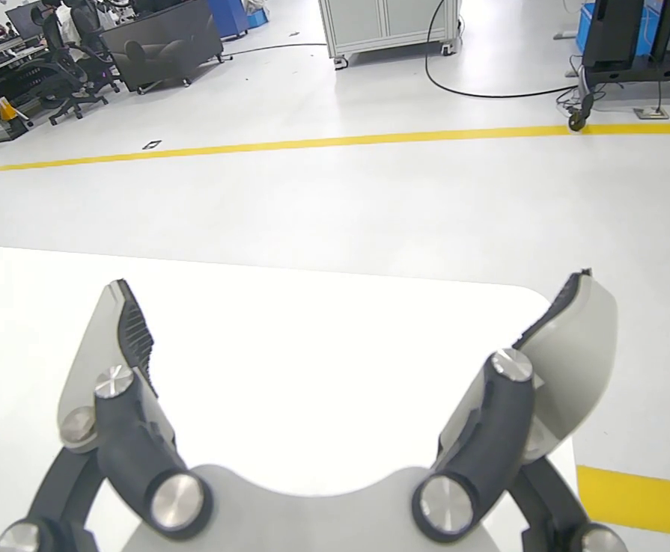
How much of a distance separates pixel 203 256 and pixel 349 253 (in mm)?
620

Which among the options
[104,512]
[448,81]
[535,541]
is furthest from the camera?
[448,81]

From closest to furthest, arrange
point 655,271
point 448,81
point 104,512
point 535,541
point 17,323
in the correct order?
1. point 535,541
2. point 104,512
3. point 17,323
4. point 655,271
5. point 448,81

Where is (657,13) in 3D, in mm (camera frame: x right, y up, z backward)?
(1490, 1200, -1437)

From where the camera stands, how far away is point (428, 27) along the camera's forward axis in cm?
245.0

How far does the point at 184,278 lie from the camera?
43.4 cm

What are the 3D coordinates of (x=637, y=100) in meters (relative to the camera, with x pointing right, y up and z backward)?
(1.463, 0.844, -1.591)

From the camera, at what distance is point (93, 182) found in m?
2.194

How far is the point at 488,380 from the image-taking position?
0.080m

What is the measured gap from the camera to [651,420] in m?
0.753

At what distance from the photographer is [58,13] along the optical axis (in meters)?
2.470

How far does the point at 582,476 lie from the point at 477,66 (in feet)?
7.970

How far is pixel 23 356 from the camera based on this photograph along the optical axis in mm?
403

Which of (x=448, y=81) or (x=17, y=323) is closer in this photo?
(x=17, y=323)

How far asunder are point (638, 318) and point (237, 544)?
3.894 feet

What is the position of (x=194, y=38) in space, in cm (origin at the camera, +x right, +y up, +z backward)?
(-112.4, 188.1, -264.0)

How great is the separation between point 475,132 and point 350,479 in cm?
181.7

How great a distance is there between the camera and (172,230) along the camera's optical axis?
5.430 feet

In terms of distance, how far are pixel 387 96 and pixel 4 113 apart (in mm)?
3160

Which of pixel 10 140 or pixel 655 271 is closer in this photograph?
pixel 655 271

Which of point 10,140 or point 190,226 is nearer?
point 190,226

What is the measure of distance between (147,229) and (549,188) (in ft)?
5.810

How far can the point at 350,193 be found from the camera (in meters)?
1.571
